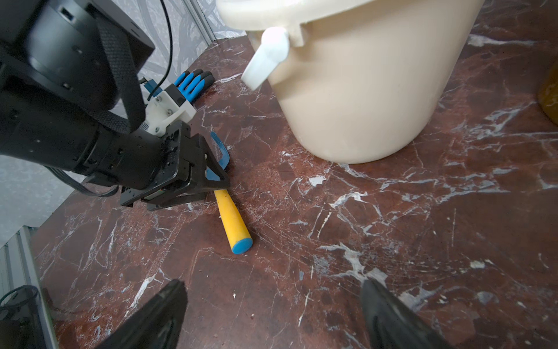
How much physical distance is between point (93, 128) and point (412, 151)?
31.4 cm

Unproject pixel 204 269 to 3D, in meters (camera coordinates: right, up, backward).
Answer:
(-0.085, -0.109, -0.245)

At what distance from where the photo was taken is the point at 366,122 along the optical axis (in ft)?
0.569

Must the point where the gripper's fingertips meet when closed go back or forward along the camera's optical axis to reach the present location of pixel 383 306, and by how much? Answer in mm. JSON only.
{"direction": "back", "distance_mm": 17}

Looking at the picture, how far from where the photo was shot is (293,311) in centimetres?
19.0

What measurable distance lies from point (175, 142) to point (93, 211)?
0.347 meters

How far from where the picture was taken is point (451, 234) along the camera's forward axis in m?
0.177

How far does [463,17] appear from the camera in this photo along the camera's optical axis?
0.119 meters

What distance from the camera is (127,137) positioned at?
177mm

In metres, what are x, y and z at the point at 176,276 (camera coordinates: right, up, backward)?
(-0.124, -0.121, -0.254)

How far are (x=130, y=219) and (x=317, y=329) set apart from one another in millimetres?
341

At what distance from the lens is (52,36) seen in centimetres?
11.3

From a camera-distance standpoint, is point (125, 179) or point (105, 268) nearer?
point (125, 179)

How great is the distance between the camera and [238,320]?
0.666ft

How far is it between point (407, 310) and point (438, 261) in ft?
0.456

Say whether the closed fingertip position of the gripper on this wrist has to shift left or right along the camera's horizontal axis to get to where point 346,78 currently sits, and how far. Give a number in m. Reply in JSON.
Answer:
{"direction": "right", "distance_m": 0.052}

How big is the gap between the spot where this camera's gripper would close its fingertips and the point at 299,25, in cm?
12.7

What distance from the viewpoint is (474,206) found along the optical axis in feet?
0.595

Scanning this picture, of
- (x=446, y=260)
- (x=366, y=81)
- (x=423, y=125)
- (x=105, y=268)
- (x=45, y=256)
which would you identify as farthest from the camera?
(x=45, y=256)

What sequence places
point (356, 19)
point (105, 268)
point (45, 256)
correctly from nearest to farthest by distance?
point (356, 19) → point (105, 268) → point (45, 256)

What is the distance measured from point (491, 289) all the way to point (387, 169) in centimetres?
12.2

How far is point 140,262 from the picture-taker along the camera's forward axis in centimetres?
28.8

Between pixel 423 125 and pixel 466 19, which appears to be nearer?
pixel 466 19

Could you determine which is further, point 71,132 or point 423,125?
point 423,125

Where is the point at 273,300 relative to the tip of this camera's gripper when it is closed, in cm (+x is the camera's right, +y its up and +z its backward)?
(0.0, -6.8, -10.6)

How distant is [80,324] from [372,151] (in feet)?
1.426

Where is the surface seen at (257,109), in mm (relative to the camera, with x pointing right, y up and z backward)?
(-28, 118, -376)
